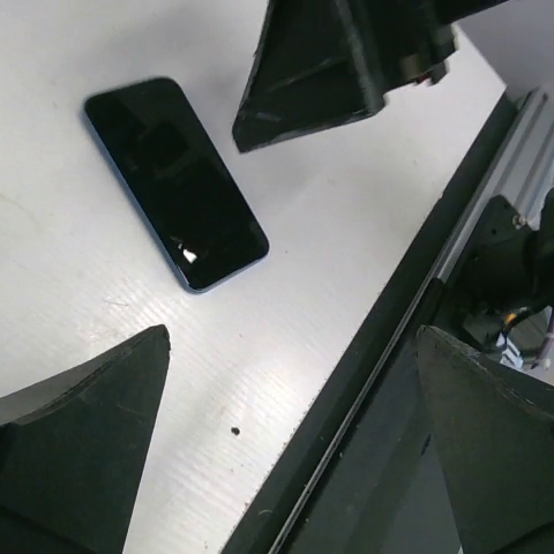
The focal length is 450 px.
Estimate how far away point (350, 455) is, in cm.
33.0
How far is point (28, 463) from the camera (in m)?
0.07
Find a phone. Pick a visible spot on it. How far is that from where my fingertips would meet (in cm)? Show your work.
Where the fingertips would meet: pixel (291, 336), depth ≈ 14.9 cm
Phone: pixel (157, 143), depth ≈ 30.5 cm
Forward = object depth − fingertip depth = 30.5 − 14.9 = 15.6 cm
Right of the fingertips ≈ -9.3 cm
Down from the fingertips ≈ -11.2 cm
Distance = √(forward² + right² + down²) = √(15.6² + (-9.3)² + (-11.2)²) = 21.3 cm
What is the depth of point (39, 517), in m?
0.08
